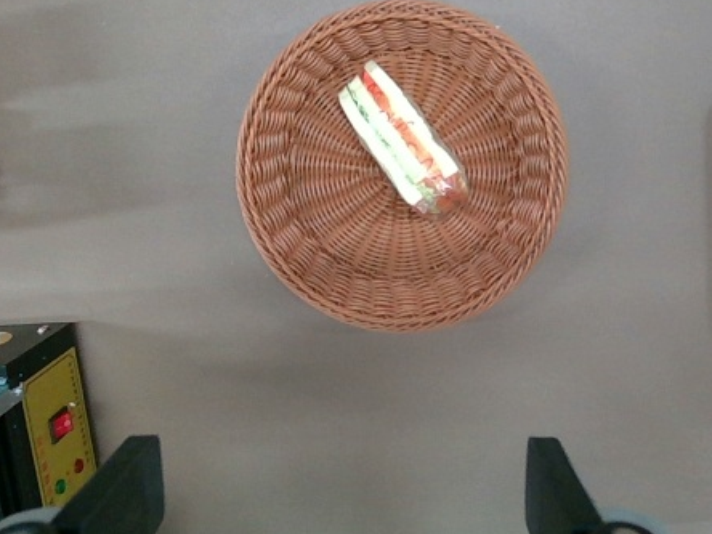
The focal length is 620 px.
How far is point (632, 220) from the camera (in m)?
0.614
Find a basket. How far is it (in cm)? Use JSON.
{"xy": [382, 267], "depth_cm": 61.1}
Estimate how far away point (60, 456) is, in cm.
59.5
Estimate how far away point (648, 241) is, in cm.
61.8
